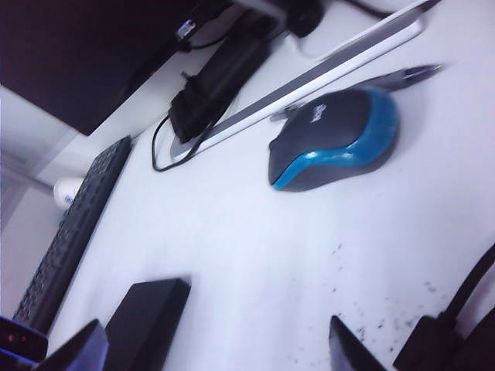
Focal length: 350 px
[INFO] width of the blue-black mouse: 2.0 in.
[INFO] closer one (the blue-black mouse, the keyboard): The blue-black mouse.
